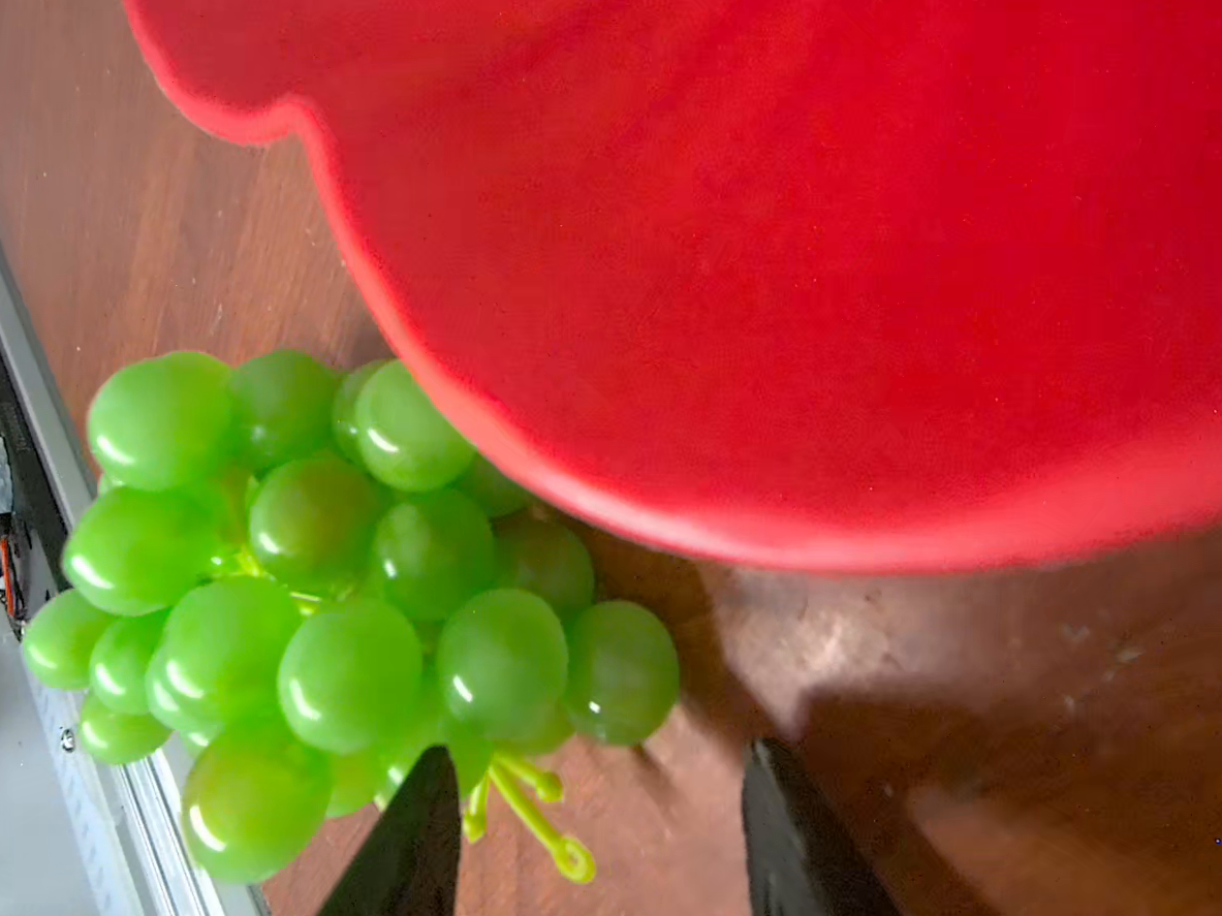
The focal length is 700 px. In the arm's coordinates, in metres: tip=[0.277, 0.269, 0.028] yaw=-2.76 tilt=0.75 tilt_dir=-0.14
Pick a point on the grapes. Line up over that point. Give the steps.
Grapes: at (315, 614)
Where the gripper would land: (677, 709)
Offset right in the image ≈ -0.027 m
Offset up in the image ≈ 0.023 m
Image right, in the arm's axes = (cos(yaw), sin(yaw)) = (cos(-2.76), sin(-2.76)) = (-0.928, -0.372)
Image up, in the arm's axes = (-sin(yaw), cos(yaw)) = (0.372, -0.928)
Move = offset right × image right + offset up × image up = -0.027 × (-0.928, -0.372) + 0.023 × (0.372, -0.928) = (0.034, -0.011) m
Target = tip + move = (0.277, 0.269) + (0.034, -0.011) = (0.311, 0.258) m
Distance to move = √(0.034² + (-0.011)²) = 0.036 m
Already lined up (within 0.02 m)? 0.036 ≥ 0.02, so no
